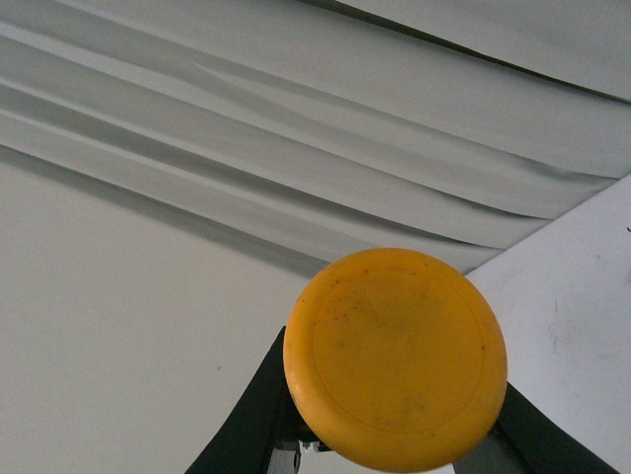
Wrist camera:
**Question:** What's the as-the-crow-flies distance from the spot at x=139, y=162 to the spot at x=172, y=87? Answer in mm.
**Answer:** I get 258 mm.

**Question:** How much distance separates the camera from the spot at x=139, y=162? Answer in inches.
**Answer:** Looks like 28 in.

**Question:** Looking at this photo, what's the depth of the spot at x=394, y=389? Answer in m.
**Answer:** 0.06 m from the camera.

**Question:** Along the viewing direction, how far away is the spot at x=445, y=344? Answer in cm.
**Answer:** The spot at x=445, y=344 sits about 7 cm away.

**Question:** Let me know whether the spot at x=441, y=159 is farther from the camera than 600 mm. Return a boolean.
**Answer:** False

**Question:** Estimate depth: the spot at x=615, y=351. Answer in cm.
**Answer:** Roughly 39 cm from the viewpoint.

